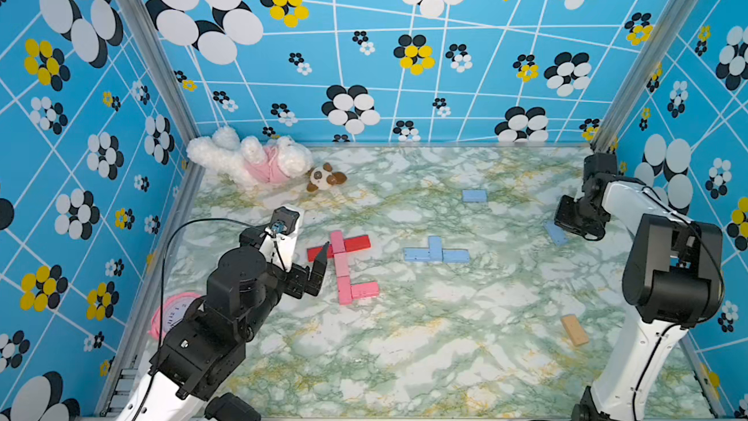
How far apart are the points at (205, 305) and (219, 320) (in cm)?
2.5
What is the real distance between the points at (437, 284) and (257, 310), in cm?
50.2
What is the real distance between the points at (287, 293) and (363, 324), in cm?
30.6
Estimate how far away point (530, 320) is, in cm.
90.4
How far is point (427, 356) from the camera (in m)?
0.856
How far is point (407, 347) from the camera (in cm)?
86.9
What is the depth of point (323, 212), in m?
1.077
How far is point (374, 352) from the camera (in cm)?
86.3
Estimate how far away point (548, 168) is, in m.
1.176
